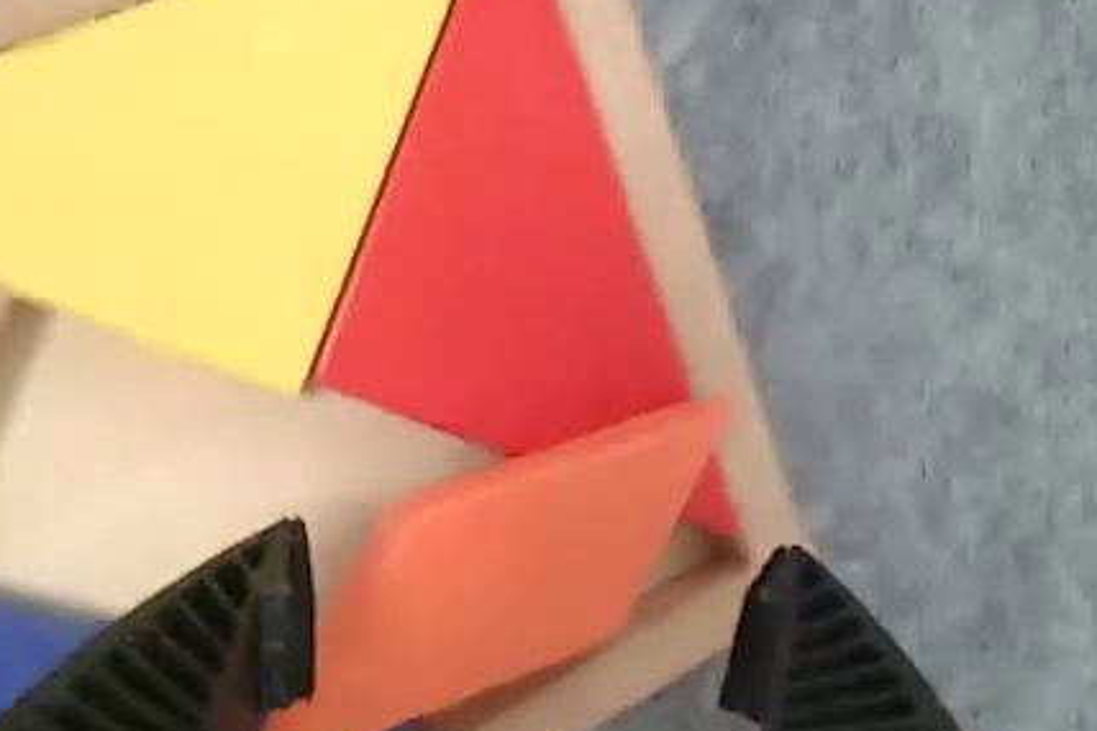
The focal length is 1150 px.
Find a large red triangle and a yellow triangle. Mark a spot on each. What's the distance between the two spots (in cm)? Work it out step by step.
Large red triangle: pixel (498, 314), depth ~ 15.1 cm
Yellow triangle: pixel (162, 168), depth ~ 13.4 cm
Gap across the image ~ 4.3 cm
Depth gap = 15.1 - 13.4 = 1.7 cm
Total distance = sqrt(gap across the image**2 + depth gap**2) = sqrt(4.3**2 + 1.7**2) = 4.6 cm
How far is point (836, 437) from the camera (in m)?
0.183
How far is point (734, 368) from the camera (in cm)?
16.3
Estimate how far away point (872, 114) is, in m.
0.179
